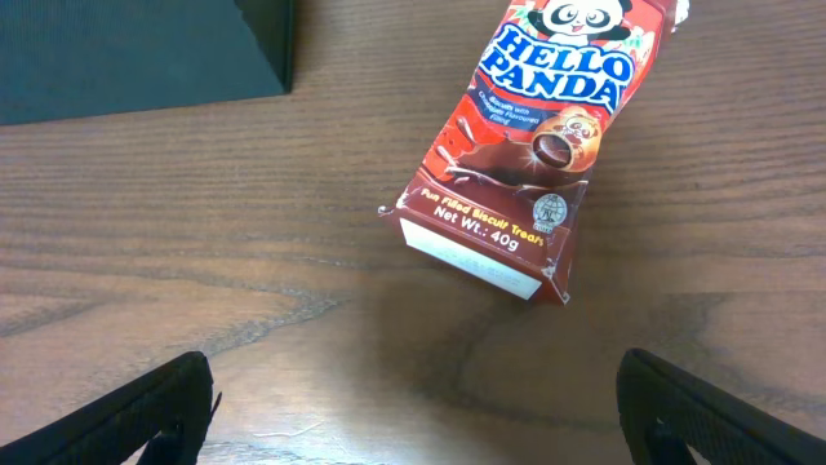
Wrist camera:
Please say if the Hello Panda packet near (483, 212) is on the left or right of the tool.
Right.
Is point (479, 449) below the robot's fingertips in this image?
Yes.
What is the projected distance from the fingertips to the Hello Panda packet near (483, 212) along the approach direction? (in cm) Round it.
6 centimetres.
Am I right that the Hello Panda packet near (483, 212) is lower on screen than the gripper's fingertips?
No.
